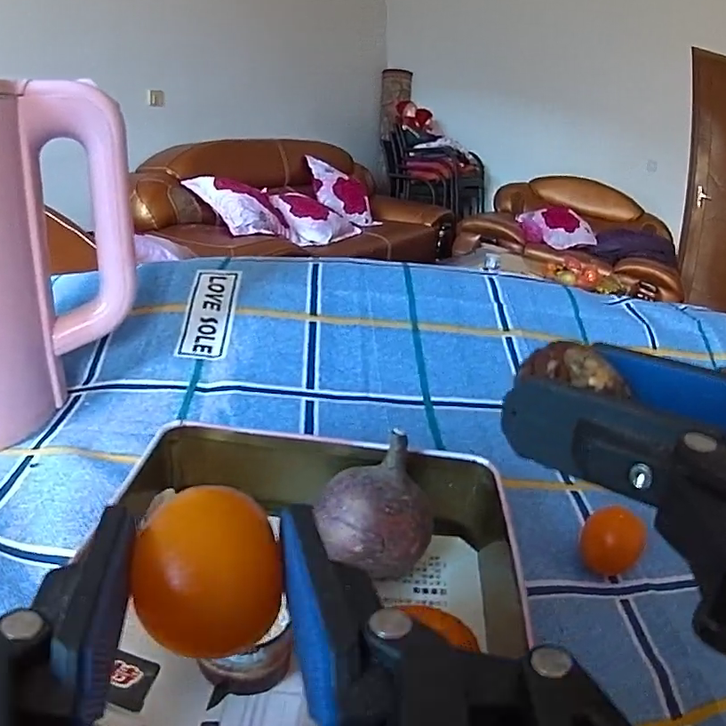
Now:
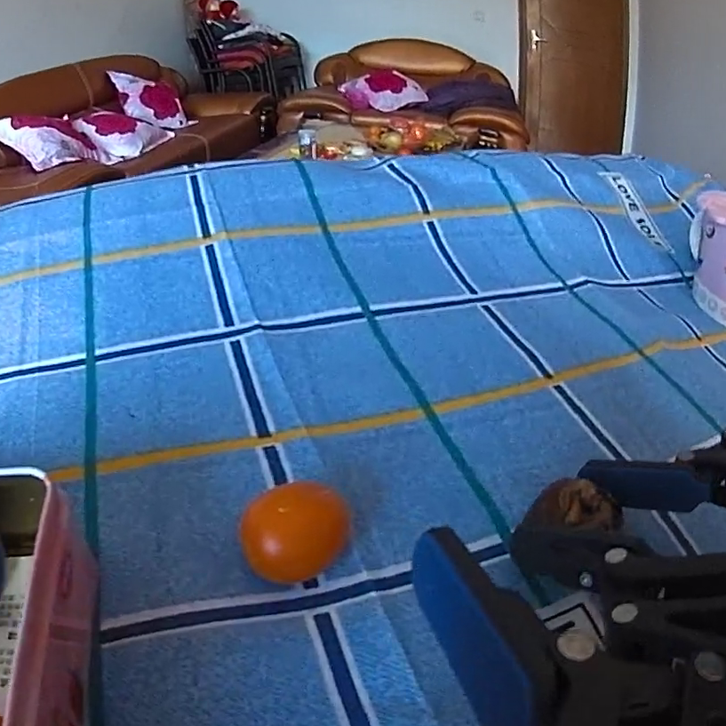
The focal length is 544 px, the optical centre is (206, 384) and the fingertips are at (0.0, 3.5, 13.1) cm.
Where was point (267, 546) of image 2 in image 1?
[607, 543]
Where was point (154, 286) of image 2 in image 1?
[469, 359]
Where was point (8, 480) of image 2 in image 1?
[451, 463]
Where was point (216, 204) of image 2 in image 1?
[510, 306]
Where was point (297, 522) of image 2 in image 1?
[626, 529]
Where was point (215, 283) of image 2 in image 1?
[515, 368]
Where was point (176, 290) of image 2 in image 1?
[486, 366]
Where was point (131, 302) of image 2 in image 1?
[454, 367]
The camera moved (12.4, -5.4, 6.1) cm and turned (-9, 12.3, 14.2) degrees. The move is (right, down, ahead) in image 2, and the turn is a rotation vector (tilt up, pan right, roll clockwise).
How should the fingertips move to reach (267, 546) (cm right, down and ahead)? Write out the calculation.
In image 1: (607, 543)
Lens distortion: too large to triangulate
Depth by eye ≈ 16.6 cm
Right of the camera ≈ 1.9 cm
Down from the camera ≈ 5.1 cm
Offset = (right, down, depth) − fingertips = (1.9, 5.1, 16.6) − (0.0, 3.5, 13.1) = (1.9, 1.6, 3.5) cm
Between the fingers? no
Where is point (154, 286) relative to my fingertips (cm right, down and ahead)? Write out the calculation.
In image 1: (469, 359)
Lens distortion: too large to triangulate
Depth by eye ≈ 31.7 cm
Right of the camera = (x − centre x) × depth / focal length = (154 − 206) × 31.7 / 544 = -3.0 cm
Down from the camera = (y − centre y) × depth / focal length = (286 − 384) × 31.7 / 544 = -5.7 cm
Offset = (right, down, depth) − fingertips = (-3.0, -5.7, 31.7) − (0.0, 3.5, 13.1) = (-3.0, -9.2, 18.6) cm
Between the fingers? no
